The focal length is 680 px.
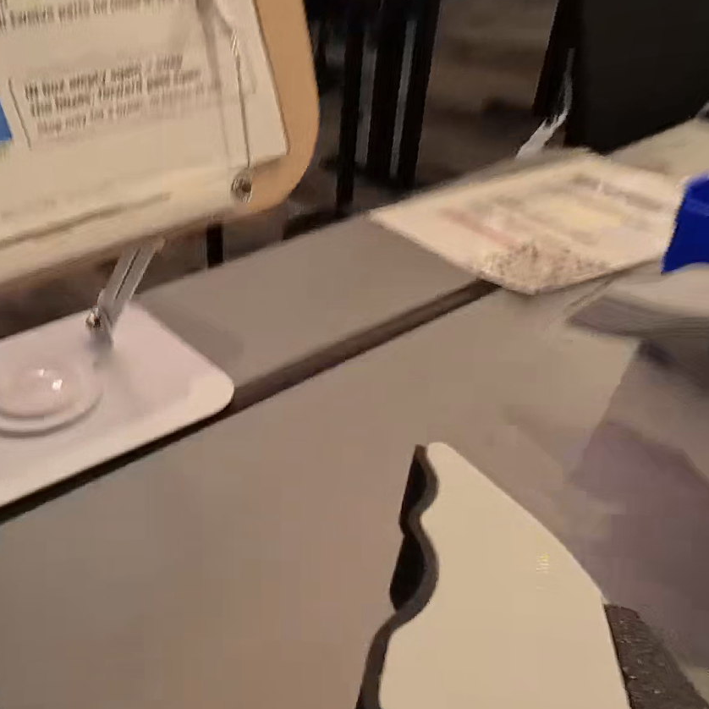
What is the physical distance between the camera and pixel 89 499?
34.7cm

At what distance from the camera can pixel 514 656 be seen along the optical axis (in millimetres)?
82

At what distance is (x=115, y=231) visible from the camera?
1.002ft

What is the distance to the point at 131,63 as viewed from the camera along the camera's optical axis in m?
0.33

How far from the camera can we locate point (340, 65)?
3.88 meters

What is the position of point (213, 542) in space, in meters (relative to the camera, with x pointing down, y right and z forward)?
(0.096, -0.072, 0.332)

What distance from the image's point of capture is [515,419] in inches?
17.51

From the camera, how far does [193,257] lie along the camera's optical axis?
2304 mm

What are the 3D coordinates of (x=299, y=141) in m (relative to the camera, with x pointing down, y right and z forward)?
(-0.111, -0.036, 0.399)

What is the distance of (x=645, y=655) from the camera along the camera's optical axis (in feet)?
0.28

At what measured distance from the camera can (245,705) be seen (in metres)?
0.26
